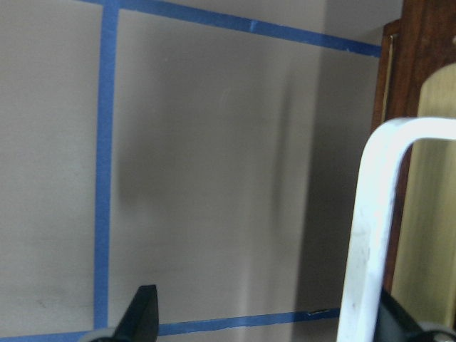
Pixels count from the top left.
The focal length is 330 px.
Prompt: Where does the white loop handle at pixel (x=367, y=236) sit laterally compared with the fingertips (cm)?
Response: 4.1 cm right

